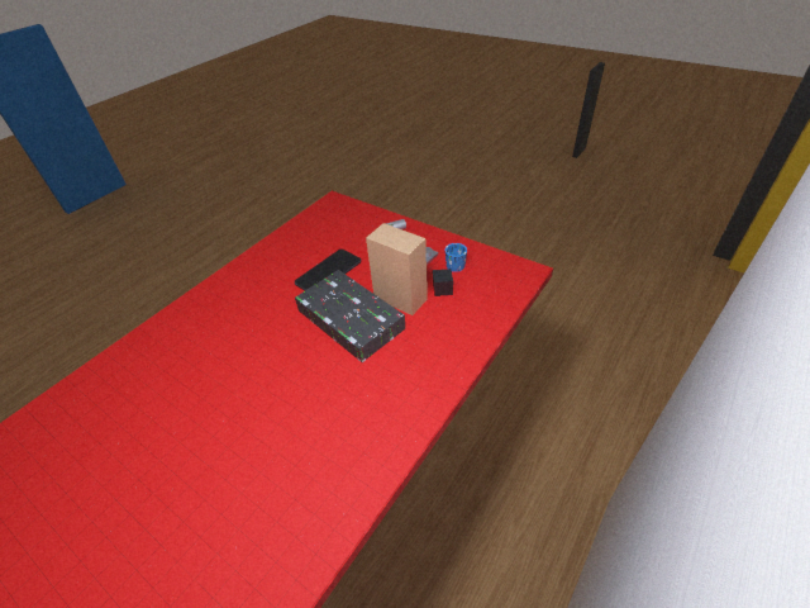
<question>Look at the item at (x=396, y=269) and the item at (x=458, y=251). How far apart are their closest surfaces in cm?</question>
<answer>10.5</answer>
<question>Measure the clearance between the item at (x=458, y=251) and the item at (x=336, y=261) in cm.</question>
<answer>20.2</answer>
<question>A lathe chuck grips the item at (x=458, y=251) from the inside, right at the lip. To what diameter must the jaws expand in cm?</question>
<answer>4.1</answer>
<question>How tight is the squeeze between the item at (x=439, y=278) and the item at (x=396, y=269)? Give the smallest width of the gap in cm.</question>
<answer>1.8</answer>
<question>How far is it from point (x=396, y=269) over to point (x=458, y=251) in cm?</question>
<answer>22.5</answer>
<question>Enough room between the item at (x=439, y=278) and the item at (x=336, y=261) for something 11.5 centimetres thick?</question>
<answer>yes</answer>
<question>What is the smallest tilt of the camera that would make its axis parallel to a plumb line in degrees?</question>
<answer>46</answer>
